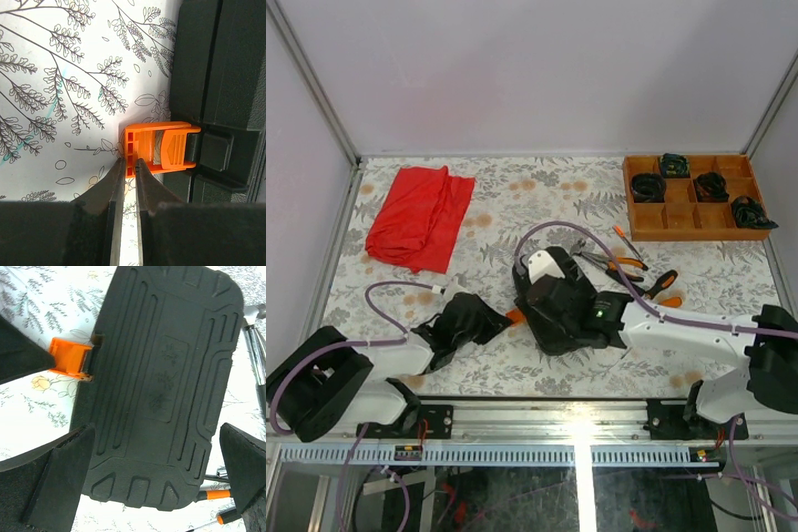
Question: Looking at this frame, how far are the fingertips from the black tool case at pixel 167,376 in centimetres?
Answer: 6.8 cm

Question: Is the hammer at pixel 258,313 still farther away than 30 cm along the line the tool tip is pointing?
Answer: no

Question: Does the hammer at pixel 258,313 sit on the left-hand side of the gripper in this picture?
Answer: no

